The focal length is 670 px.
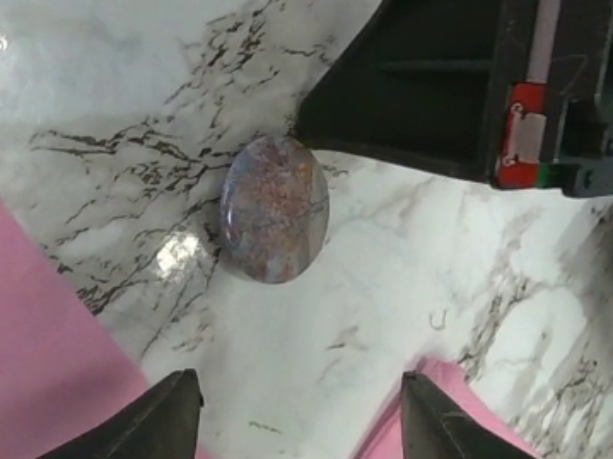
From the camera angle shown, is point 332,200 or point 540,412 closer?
point 332,200

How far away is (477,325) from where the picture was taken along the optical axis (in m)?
0.272

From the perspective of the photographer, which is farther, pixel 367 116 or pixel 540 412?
pixel 540 412

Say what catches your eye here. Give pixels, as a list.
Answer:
- brooch (274, 209)

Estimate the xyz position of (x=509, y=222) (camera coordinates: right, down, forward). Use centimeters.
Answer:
(8.6, -0.3, 28.2)

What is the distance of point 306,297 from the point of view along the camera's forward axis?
21.4 cm

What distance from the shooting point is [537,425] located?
0.999 feet

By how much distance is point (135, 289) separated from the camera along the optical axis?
17.7 cm

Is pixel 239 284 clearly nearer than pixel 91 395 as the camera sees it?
No

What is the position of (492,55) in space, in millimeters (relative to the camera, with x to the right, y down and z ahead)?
(41, -38, 150)

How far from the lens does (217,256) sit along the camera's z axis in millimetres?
193

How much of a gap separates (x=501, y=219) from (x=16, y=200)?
19.1cm

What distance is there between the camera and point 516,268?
287 mm

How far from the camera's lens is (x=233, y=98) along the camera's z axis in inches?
7.67

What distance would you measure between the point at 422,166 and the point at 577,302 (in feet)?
0.654

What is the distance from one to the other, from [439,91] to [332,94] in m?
0.039

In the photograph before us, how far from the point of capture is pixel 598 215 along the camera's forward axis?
32.8cm

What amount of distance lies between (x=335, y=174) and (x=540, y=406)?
0.548 ft
